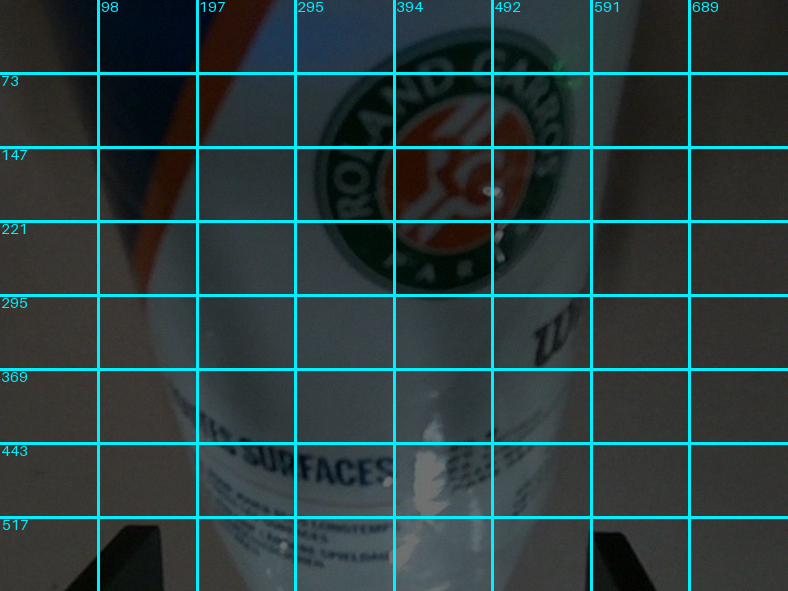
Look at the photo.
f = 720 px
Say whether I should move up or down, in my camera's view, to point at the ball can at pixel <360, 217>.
up
